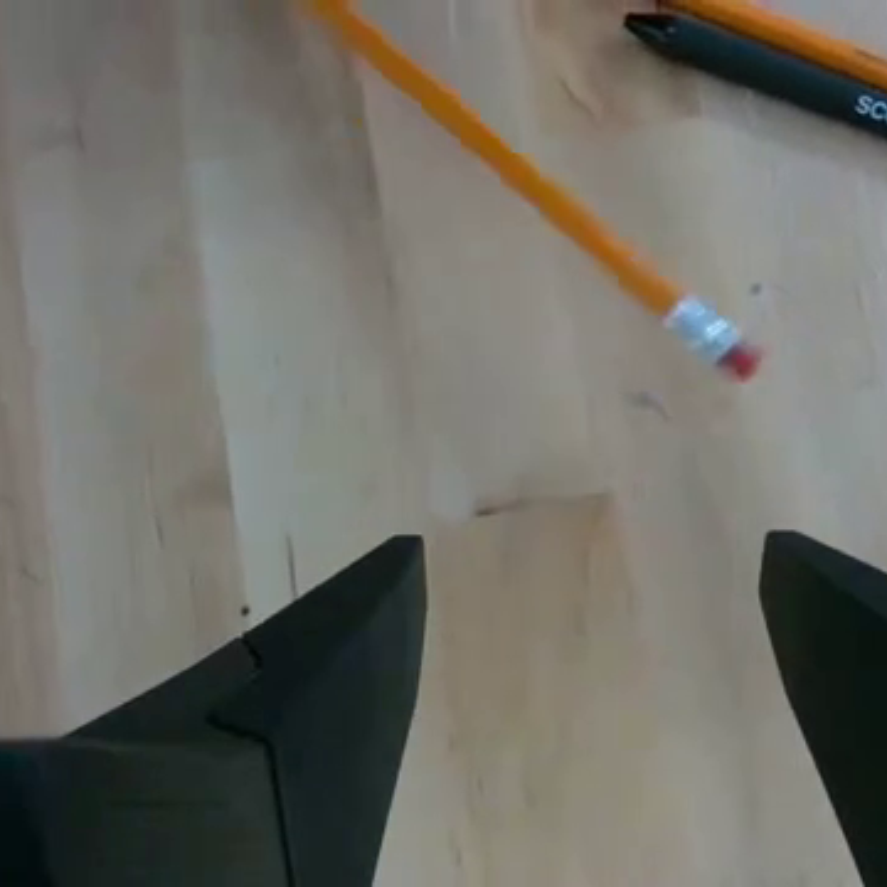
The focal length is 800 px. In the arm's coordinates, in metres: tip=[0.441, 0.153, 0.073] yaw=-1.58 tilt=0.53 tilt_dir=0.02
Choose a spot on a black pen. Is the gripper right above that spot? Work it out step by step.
Black pen: pixel (885, 112)
Spot straight below the gripper: (585, 578)
Gap right in the image ≈ 0.077 m
Gap up in the image ≈ 0.118 m
Image right, in the arm's axes = (cos(yaw), sin(yaw)) = (cos(-1.58), sin(-1.58)) = (-0.009, -1.000)
Image up, in the arm's axes = (-sin(yaw), cos(yaw)) = (1.000, -0.009)
Move = gap right × image right + gap up × image up = 0.077 × (-0.009, -1.000) + 0.118 × (1.000, -0.009) = (0.117, -0.078) m
Target = tip + move = (0.441, 0.153) + (0.117, -0.078) = (0.558, 0.075) m
Distance to move = √(0.117² + (-0.078)²) = 0.141 m
Lined up (within 0.02 m)? 0.141 ≥ 0.02, so no
